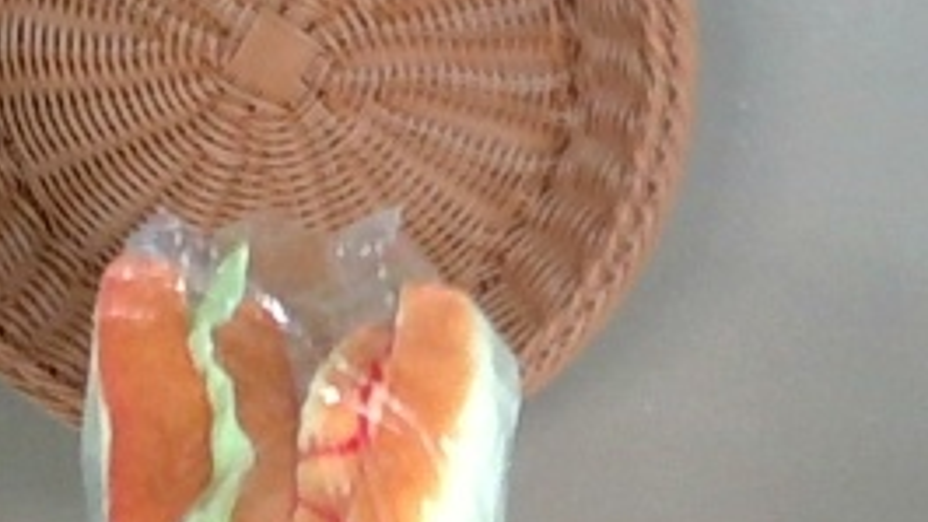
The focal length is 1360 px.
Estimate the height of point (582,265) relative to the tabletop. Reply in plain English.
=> It's 0.050 m up.
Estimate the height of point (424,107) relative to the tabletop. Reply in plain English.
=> It's 0.015 m up.
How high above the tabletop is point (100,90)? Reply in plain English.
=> It's 0.016 m up.
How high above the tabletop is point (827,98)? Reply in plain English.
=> It's 0.000 m up.
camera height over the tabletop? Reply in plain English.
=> It's 0.508 m up.
